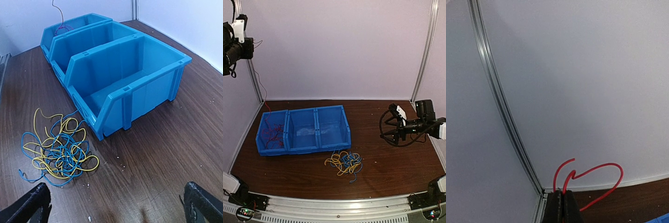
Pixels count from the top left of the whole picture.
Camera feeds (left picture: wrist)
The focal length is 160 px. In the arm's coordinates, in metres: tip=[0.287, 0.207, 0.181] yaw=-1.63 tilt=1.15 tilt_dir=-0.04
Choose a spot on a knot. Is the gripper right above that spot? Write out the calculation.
Knot: pixel (62, 157)
Going straight down, the gripper lands at: (121, 214)
Offset right in the picture ≈ -0.109 m
Offset up in the picture ≈ 0.101 m
Picture right, in the arm's axes = (cos(yaw), sin(yaw)) = (cos(-1.63), sin(-1.63)) = (-0.059, -0.998)
Picture up, in the arm's axes = (-sin(yaw), cos(yaw)) = (0.998, -0.059)
Move = offset right * picture right + offset up * picture up = -0.109 * (-0.059, -0.998) + 0.101 * (0.998, -0.059) = (0.107, 0.103) m
Target = tip + move = (0.287, 0.207) + (0.107, 0.103) = (0.394, 0.310) m
Distance to move = sqrt(0.107^2 + 0.103^2) = 0.149 m
Lined up (within 0.02 m)? 0.149 >= 0.02, so no
